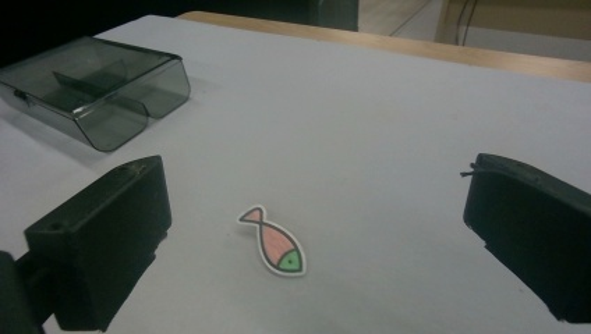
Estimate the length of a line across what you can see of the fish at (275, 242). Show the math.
True size ~ 2.3 cm
Edges: (260, 253), (290, 232)
Size in the image = sqrt((290 - 260)**2 + (253 - 232)**2) = 37 px
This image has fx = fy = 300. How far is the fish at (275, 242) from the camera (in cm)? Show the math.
Distance from the camera = focal length * true size / size in the image = 300 * 2.3 / 37 = 18.6 cm
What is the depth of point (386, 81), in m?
0.339
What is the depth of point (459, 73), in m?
0.340
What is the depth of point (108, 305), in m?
0.062
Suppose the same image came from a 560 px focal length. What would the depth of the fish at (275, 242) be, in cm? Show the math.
Distance from the camera = focal length * true size / size in the image = 560 * 2.3 / 37 = 34.8 cm
